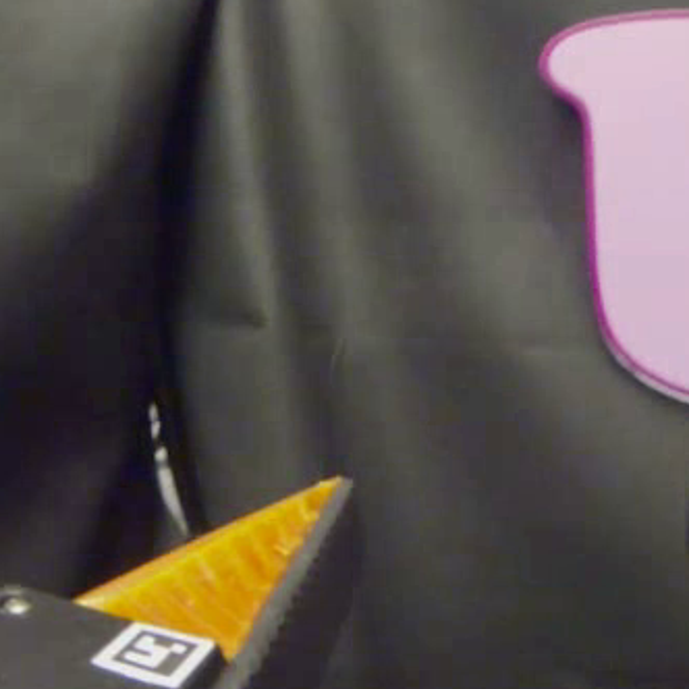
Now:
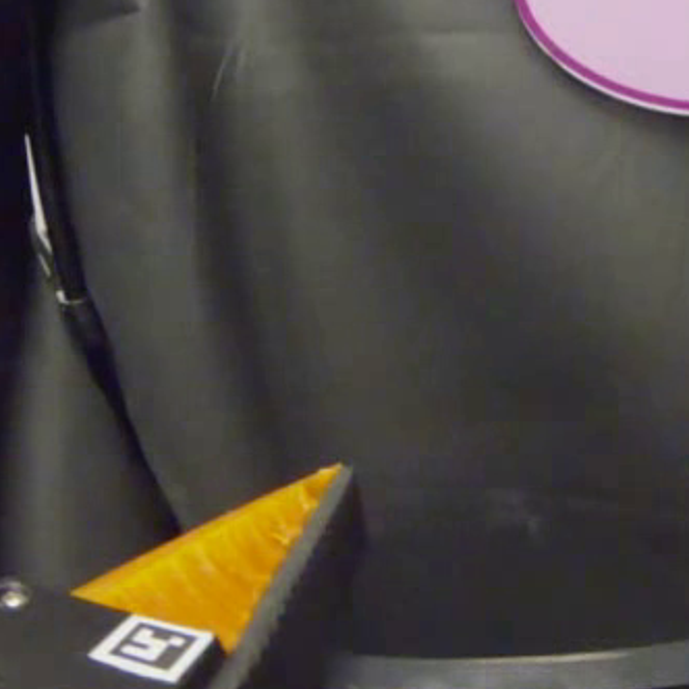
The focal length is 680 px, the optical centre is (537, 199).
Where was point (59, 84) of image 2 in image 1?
[182, 364]
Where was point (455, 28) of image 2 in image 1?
[544, 341]
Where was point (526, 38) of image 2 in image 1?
[606, 352]
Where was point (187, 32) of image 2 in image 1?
[304, 330]
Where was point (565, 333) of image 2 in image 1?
[633, 580]
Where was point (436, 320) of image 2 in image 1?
[522, 570]
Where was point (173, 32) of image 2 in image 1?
[292, 332]
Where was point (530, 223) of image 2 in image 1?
[607, 498]
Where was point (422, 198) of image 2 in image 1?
[514, 478]
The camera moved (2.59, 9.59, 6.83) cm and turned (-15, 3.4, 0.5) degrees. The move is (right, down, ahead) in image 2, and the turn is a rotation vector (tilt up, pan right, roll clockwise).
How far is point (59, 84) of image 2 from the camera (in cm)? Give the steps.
Match in image 1: (182, 364)
Lens distortion: too large to triangulate
Depth ≈ 30.9 cm
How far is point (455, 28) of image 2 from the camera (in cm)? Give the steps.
Match in image 1: (544, 341)
Lens distortion: too large to triangulate
Depth ≈ 35.6 cm
